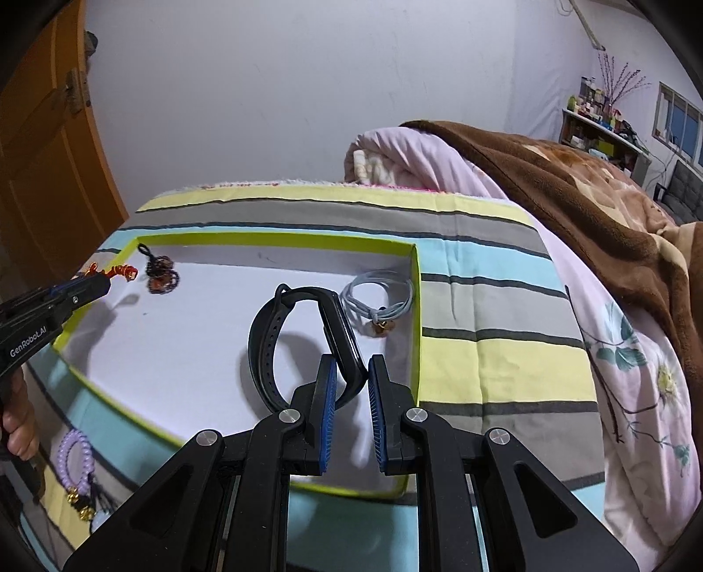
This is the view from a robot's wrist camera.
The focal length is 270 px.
Measured from the camera, the point at [201, 372] is 150 millimeters away.
The camera sees the pink quilt at pixel [440, 159] at a depth of 413 millimeters.
Seen from the camera, the lime-rimmed white tray at pixel [415, 308] lies at a depth of 147 millimeters.
Of the point at [549, 126] and the point at [249, 221], the one in front from the camera's view is the point at [249, 221].
Measured from the camera, the point at [352, 241] is 187 millimeters away.
